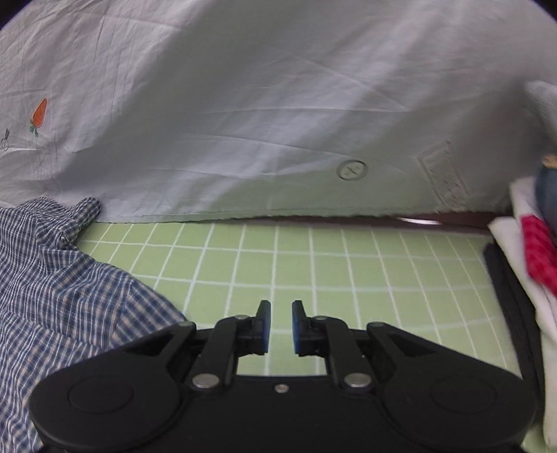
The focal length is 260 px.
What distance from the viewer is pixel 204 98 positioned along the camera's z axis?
0.195 m

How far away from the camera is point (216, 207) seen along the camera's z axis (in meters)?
0.267

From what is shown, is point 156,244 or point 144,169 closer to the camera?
point 144,169

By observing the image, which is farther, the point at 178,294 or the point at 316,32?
the point at 178,294

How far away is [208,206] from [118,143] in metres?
0.128

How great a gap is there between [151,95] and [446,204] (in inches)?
12.97

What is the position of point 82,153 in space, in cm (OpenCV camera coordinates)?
(-24.2, -10.9, 22.9)

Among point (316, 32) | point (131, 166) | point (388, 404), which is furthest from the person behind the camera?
point (131, 166)

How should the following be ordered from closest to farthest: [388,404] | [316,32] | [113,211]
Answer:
1. [388,404]
2. [316,32]
3. [113,211]

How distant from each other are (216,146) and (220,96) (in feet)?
0.162

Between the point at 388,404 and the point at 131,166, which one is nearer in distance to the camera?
the point at 388,404

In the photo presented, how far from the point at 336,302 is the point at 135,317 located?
0.685 ft

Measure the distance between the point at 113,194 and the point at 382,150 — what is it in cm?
30.7

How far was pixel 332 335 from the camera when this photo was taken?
85 mm

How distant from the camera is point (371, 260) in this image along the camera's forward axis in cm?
31.1

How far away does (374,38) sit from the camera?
0.146 m

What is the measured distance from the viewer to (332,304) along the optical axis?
10.40 inches

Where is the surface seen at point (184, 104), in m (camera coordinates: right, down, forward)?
(-0.089, -0.127, 0.199)

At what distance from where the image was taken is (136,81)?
0.585 feet

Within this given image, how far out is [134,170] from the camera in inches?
9.82

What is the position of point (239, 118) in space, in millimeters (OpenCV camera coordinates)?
(-38, -111, 209)

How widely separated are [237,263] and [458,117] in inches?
11.04

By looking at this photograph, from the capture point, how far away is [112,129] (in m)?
0.212
